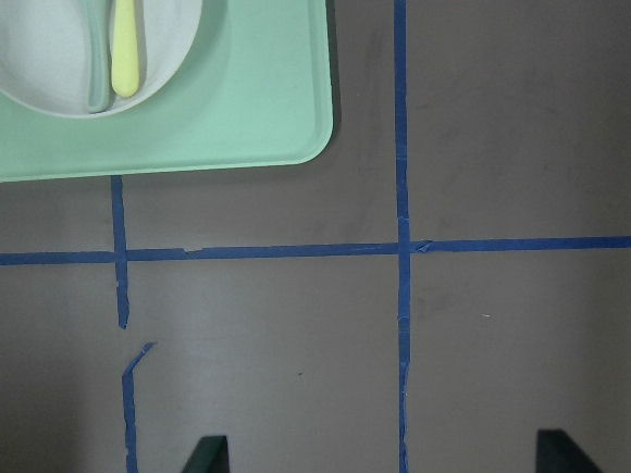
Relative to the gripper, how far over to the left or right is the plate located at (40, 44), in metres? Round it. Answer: Left: 0.26m
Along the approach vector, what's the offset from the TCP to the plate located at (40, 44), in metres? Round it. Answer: About 0.28m
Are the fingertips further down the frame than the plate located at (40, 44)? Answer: Yes
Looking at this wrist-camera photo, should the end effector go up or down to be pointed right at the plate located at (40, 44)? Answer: Up
